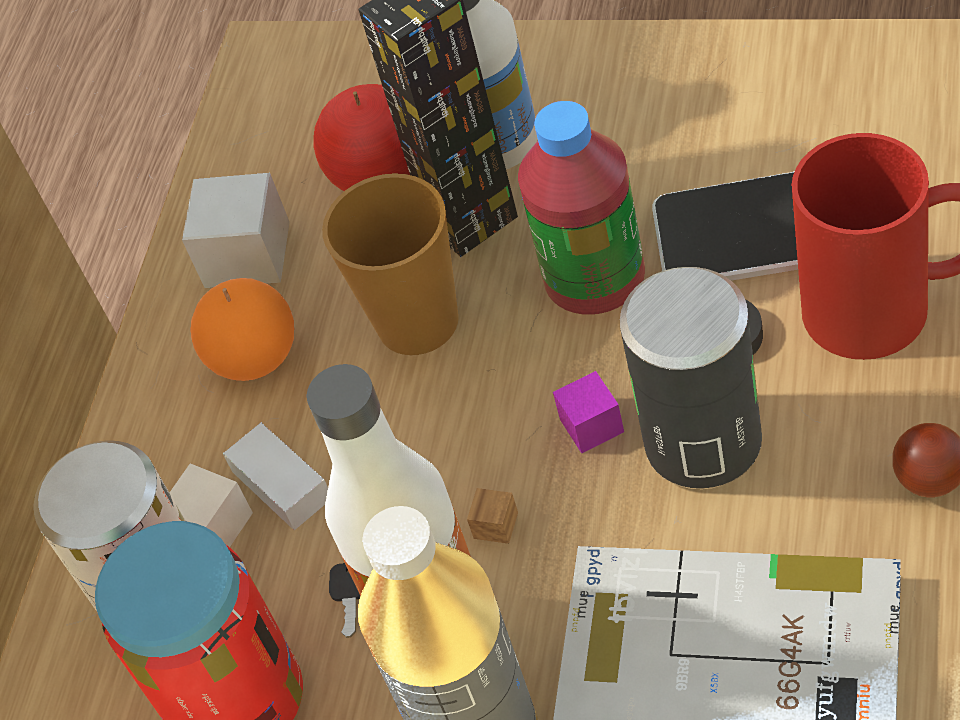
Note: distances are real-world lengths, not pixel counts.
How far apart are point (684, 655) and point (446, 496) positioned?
0.523 ft

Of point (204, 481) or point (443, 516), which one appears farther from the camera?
point (204, 481)

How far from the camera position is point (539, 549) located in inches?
41.62

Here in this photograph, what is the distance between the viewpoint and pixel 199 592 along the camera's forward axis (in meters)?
0.924

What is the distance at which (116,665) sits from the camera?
41.82 inches

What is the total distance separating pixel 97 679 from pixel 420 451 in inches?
8.75

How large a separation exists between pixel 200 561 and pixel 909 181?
1.431 ft

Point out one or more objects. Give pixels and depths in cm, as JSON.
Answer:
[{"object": "cup", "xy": [390, 235], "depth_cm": 114.5}]

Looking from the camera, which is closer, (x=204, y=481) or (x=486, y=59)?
(x=204, y=481)

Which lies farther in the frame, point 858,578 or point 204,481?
point 204,481

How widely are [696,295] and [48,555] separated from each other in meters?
0.412

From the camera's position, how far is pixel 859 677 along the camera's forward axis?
0.958 metres

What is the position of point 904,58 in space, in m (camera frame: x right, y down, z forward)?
(0.272, -0.193, 1.225)

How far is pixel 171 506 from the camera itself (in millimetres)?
1004

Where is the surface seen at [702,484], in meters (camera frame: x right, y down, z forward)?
(0.122, 0.068, 1.052)

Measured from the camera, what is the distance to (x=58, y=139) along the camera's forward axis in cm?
230.3

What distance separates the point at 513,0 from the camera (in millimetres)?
2302

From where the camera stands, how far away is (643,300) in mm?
992
